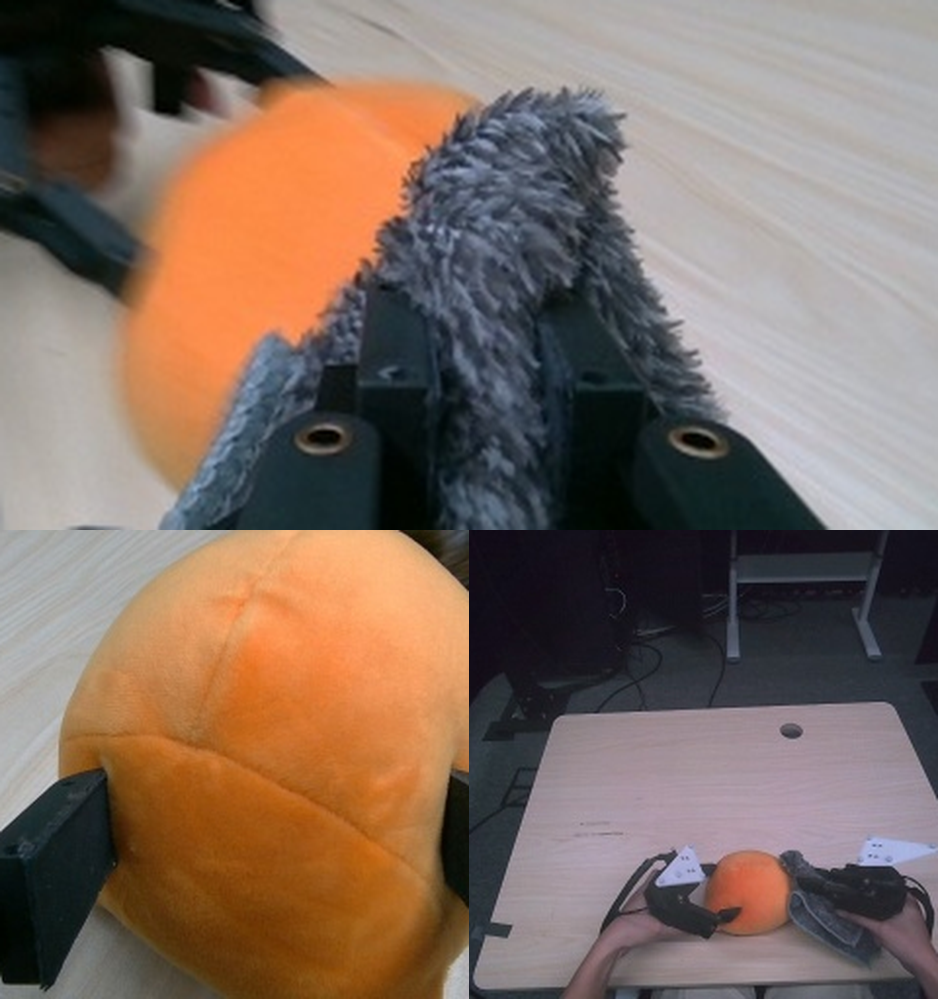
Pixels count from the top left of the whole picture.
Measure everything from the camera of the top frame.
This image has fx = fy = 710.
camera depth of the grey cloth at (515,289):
3.3 in
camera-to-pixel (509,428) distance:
3.1 in
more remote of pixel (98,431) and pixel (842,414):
pixel (98,431)
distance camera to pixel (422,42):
15.7 in
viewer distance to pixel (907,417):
7.4 in
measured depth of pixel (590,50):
14.2 in
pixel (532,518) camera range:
3.0 in
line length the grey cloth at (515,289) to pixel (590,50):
11.9 in
